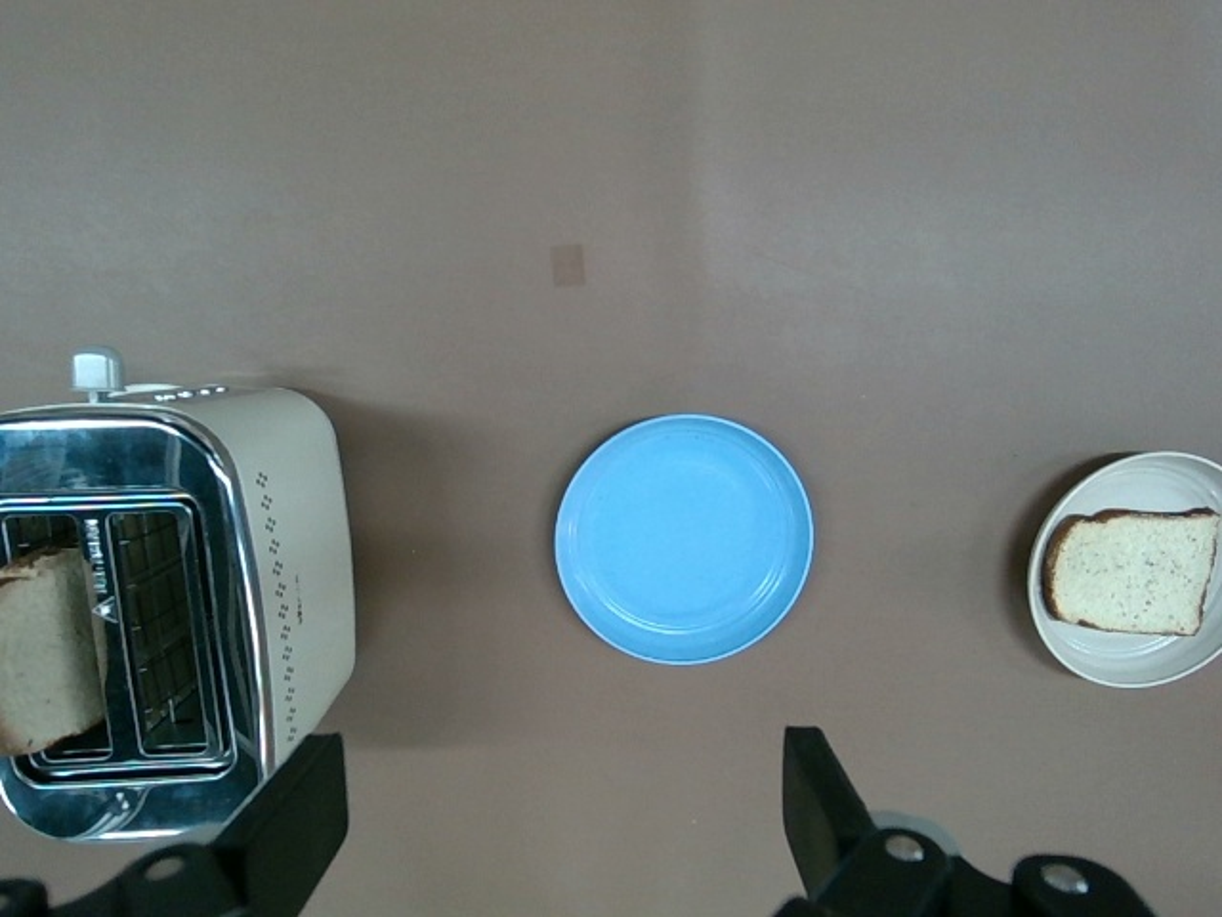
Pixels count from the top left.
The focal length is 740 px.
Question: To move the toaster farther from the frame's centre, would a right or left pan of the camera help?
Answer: right

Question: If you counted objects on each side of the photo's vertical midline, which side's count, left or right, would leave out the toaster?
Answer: right

